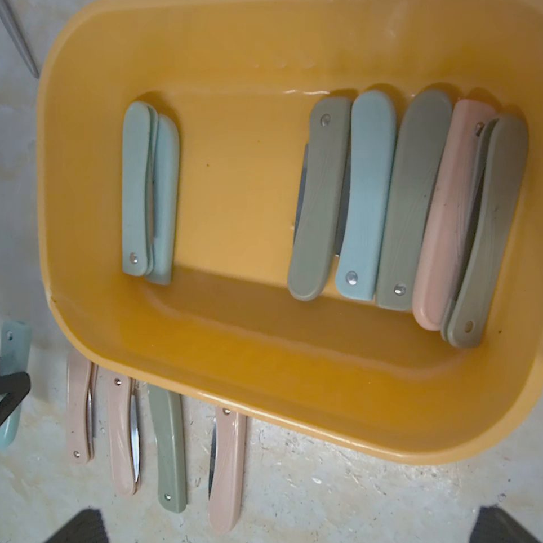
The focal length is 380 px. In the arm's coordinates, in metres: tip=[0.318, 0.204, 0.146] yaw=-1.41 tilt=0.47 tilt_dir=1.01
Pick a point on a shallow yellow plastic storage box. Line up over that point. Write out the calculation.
Shallow yellow plastic storage box: pixel (332, 368)
Spot straight below the gripper: (377, 354)
Error right in the image: about -0.022 m
Error up in the image: about -0.007 m
Image right, in the arm's axes = (cos(yaw), sin(yaw)) = (cos(-1.41), sin(-1.41)) = (0.160, -0.987)
Image up, in the arm's axes = (-sin(yaw), cos(yaw)) = (0.987, 0.160)
Move = error right * image right + error up * image up = -0.022 * (0.160, -0.987) + (-0.007) * (0.987, 0.160) = (-0.010, 0.021) m
New position = tip + move = (0.318, 0.204) + (-0.010, 0.021) = (0.308, 0.225) m
Length of the move = sqrt((-0.010)^2 + 0.021^2) = 0.023 m
Lined up to begin with (within 0.02 m)? 0.023 >= 0.02, so no
